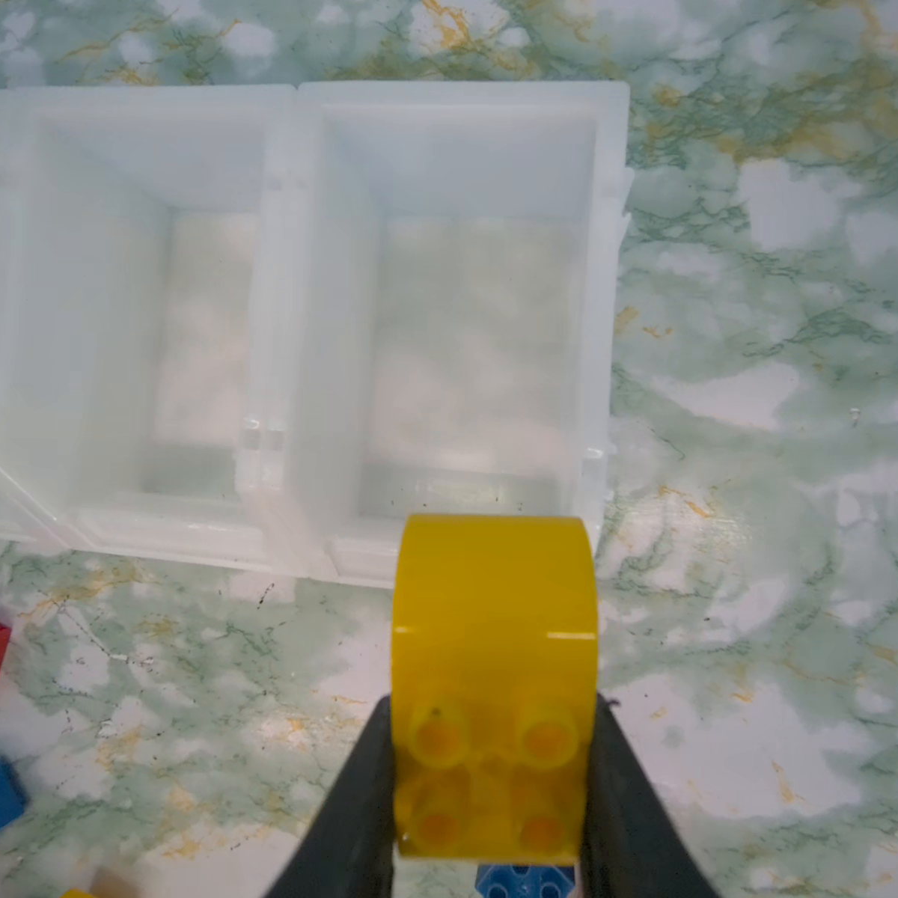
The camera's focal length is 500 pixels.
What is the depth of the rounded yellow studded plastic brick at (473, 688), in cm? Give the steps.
Physical size ≈ 3.1 cm
Endpoints: (392, 687), (595, 691)
Apparent size = √((595 − 392)² + (691 − 687)²) = 203 px
Depth = focal length × physical size ÷ apparent size = 500 × 3.1 ÷ 203 = 7.6 cm
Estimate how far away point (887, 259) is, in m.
0.230
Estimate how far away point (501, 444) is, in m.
0.246
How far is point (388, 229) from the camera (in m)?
0.259
